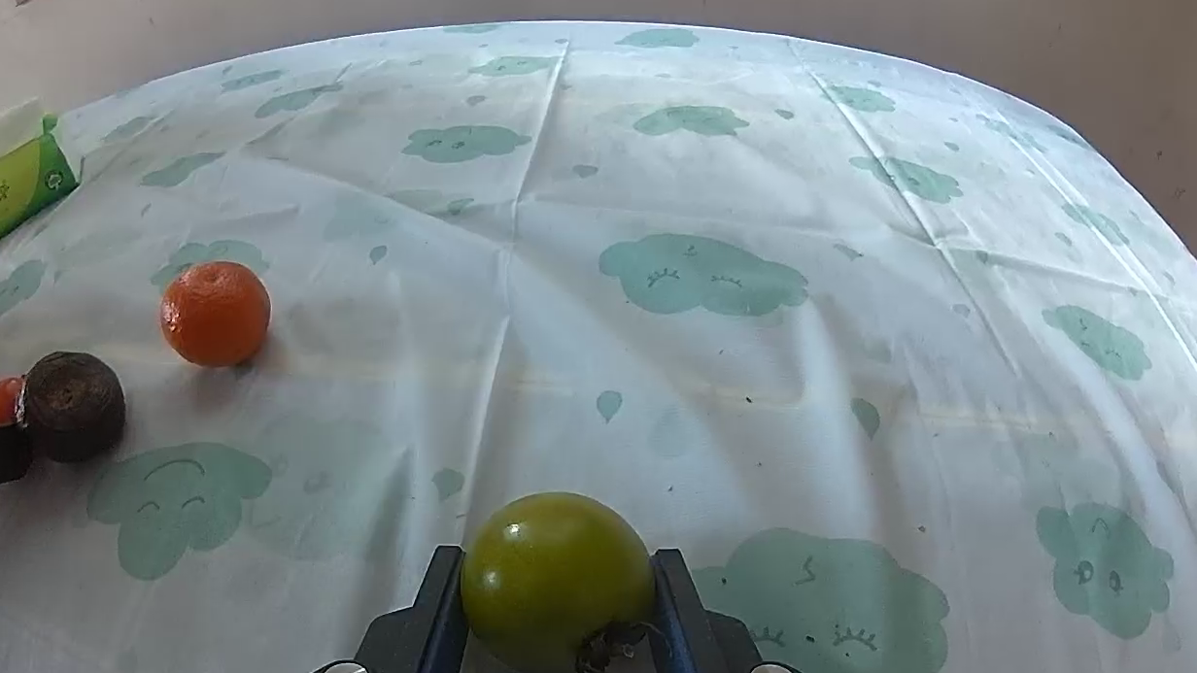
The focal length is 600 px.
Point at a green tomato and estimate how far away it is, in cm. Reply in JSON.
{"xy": [554, 573], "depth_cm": 9.6}
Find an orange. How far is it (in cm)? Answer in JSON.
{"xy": [214, 315], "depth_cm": 16.3}
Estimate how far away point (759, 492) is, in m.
0.139
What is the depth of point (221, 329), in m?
0.164
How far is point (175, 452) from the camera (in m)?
0.157
